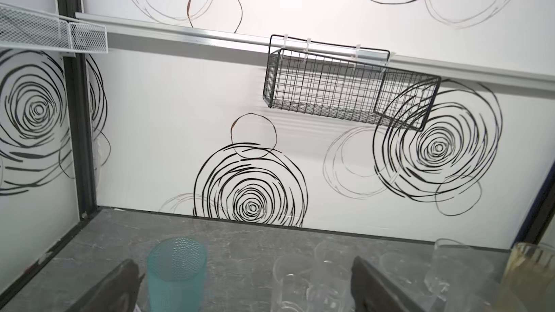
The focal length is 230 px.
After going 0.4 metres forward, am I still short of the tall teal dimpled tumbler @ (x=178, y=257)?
No
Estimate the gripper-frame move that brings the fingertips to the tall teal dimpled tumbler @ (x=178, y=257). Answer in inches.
Left 4.0 inches; down 8.9 inches; forward 7.0 inches
